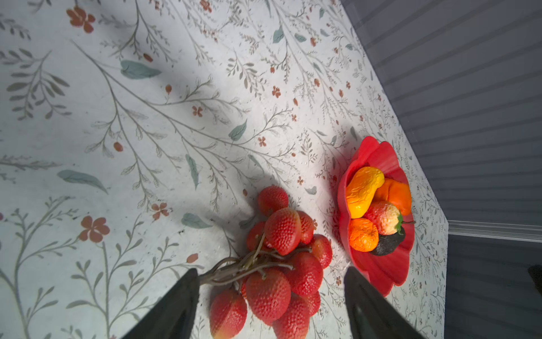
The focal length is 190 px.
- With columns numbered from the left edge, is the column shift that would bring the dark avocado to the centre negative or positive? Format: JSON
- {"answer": "negative"}
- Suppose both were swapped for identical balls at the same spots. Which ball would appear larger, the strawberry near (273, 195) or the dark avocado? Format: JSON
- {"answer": "the strawberry"}
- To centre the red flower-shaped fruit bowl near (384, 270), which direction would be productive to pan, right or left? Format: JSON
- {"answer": "right"}
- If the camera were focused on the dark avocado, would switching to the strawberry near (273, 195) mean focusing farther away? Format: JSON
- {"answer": "no"}
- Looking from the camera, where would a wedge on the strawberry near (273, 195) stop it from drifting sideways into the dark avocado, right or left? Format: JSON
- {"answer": "right"}
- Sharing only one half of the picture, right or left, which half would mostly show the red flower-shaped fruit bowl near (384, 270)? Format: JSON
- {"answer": "right"}
